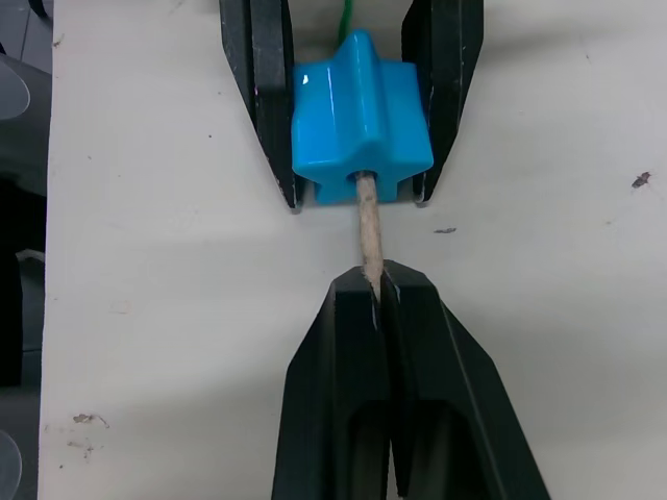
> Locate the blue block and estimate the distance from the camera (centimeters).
(360, 102), 9 cm
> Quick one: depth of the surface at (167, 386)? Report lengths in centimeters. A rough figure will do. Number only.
9
